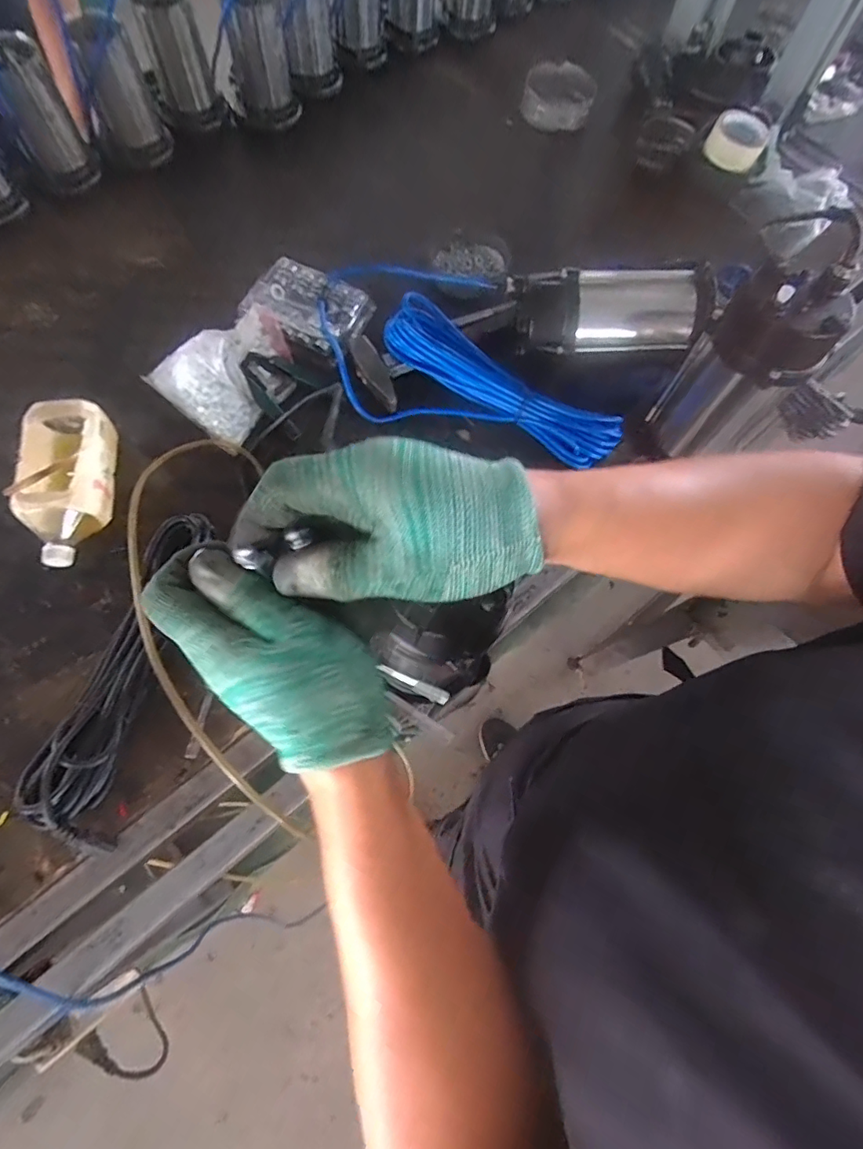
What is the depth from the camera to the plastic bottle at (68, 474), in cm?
65.5
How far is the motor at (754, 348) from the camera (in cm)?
64.4
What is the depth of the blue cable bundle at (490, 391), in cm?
74.7
